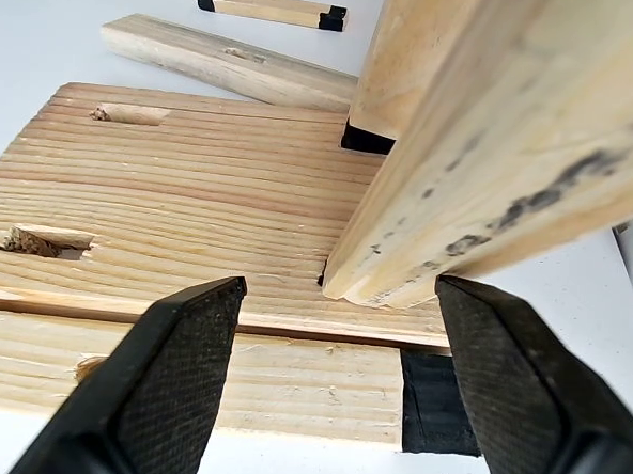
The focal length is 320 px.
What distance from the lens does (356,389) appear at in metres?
0.120

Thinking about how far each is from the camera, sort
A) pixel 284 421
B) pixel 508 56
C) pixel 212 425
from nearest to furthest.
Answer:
1. pixel 508 56
2. pixel 212 425
3. pixel 284 421

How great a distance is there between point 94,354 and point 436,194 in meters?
0.133

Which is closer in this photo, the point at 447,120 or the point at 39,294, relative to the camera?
the point at 447,120

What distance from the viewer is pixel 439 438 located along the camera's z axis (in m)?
0.113

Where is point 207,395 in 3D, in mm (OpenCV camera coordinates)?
(-25, 37, 74)

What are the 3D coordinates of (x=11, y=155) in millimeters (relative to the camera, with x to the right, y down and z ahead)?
(-154, -41, 172)

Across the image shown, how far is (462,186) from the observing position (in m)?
0.063

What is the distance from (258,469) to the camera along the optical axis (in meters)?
0.114

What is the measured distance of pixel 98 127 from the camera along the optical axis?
188mm

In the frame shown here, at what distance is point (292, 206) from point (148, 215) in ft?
0.211

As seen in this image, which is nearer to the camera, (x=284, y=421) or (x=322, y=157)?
(x=284, y=421)

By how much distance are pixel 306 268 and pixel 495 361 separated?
0.276ft

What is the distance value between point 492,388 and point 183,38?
0.983 feet

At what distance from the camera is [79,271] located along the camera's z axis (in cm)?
13.3

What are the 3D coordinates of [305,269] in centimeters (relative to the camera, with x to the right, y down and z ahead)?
(-0.5, 1.4, 13.5)

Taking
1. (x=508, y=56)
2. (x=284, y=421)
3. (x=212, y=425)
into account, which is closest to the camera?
(x=508, y=56)

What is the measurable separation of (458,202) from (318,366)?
8.6 centimetres

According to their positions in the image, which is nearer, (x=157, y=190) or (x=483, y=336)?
(x=483, y=336)

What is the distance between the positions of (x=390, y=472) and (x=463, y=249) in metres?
0.093

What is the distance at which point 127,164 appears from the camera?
17.0cm

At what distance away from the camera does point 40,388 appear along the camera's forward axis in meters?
0.116

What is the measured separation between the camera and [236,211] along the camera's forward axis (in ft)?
0.501
